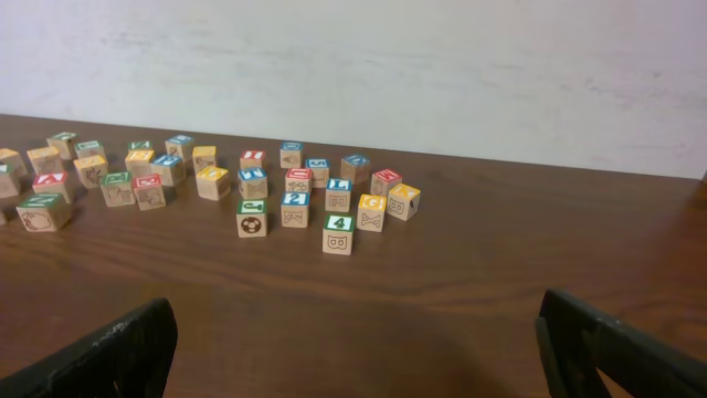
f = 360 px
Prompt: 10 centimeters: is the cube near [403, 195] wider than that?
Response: no

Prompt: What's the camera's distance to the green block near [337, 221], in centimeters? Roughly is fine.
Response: 38 centimeters

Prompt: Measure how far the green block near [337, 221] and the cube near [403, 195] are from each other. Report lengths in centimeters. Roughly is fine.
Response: 10 centimeters

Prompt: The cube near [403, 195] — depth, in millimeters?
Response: 431 millimeters

